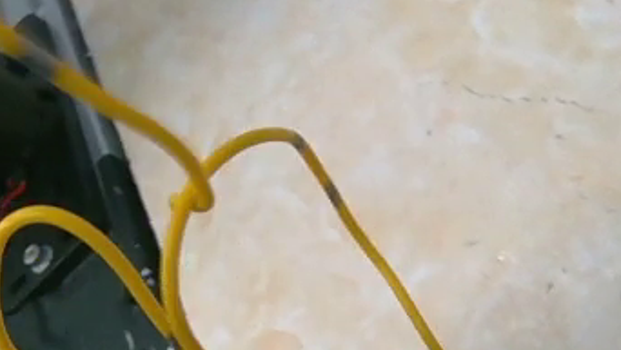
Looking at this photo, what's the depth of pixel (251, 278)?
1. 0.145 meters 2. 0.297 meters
2. 0.297 meters
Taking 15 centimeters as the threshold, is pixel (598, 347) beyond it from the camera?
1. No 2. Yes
2. Yes
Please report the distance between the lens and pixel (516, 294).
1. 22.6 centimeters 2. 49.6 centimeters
1. 22.6 centimeters
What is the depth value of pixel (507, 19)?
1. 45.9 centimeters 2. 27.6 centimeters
2. 27.6 centimeters
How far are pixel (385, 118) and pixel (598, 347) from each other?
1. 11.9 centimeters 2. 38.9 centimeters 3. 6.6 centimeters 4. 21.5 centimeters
1. 11.9 centimeters
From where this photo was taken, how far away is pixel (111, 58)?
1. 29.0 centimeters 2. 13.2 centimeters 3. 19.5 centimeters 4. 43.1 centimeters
4. 43.1 centimeters
